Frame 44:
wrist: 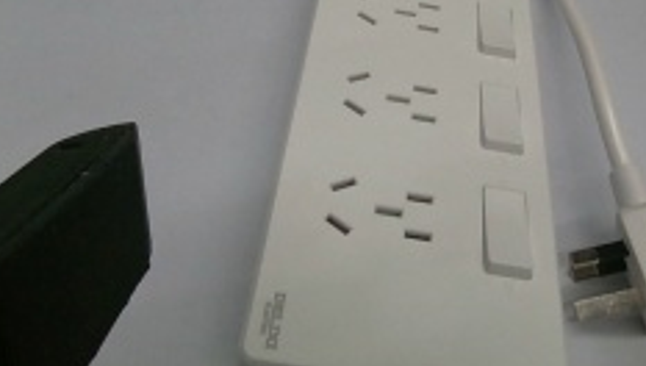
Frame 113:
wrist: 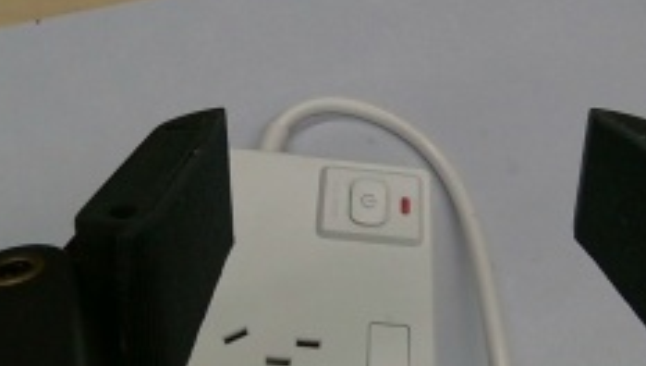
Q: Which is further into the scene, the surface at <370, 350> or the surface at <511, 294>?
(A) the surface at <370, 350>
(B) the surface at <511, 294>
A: B
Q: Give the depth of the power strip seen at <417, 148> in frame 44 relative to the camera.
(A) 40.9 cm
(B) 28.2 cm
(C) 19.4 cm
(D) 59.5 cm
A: C
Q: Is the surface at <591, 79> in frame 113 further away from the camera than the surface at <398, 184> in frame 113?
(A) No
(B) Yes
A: B
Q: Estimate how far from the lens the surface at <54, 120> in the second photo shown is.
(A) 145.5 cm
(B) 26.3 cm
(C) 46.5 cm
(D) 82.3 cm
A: B
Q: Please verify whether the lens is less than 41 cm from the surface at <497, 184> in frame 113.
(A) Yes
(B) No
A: A
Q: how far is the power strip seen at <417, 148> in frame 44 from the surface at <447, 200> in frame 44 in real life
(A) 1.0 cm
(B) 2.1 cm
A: B
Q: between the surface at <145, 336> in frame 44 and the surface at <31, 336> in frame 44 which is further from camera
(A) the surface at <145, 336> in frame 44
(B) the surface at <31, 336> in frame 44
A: A
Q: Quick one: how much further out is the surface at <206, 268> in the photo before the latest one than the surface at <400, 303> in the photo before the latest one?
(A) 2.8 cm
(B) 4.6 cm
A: A
